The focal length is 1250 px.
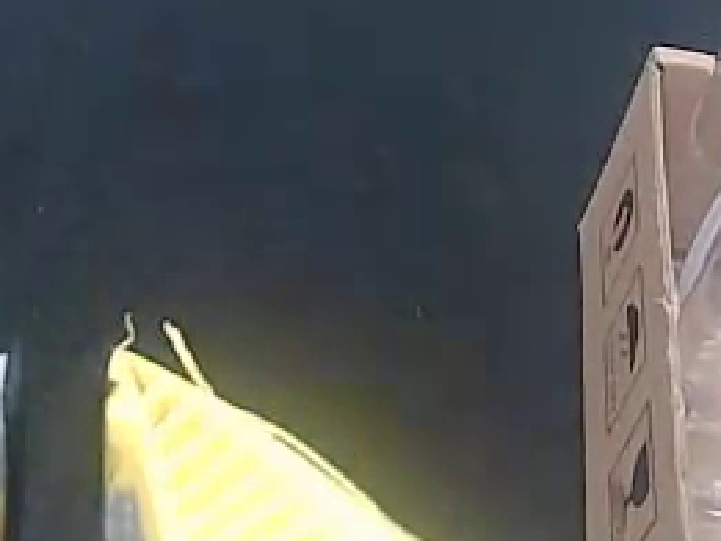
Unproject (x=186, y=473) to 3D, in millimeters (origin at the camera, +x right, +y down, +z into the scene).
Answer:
(-16, 18, 114)

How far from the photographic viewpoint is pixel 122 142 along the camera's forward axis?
11.43 inches

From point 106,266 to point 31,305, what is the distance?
1.9cm

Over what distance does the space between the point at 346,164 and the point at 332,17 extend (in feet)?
0.184

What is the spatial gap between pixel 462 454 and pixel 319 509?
0.482 feet

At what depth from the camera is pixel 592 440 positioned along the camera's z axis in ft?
0.831

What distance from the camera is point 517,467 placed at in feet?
0.832

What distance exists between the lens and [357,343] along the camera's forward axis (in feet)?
0.869

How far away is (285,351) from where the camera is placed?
0.851 ft

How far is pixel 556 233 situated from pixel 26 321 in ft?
0.402

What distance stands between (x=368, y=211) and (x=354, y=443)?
0.062 m

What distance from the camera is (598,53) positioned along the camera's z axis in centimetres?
34.5

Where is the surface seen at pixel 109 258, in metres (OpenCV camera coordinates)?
(-0.053, -0.002, 0.266)

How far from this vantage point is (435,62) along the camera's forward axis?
33.2 cm

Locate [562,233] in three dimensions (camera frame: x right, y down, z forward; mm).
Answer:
(45, -9, 298)

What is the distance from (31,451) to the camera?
232 mm

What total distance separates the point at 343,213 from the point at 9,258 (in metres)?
0.077

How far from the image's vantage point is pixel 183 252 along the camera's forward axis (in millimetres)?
271
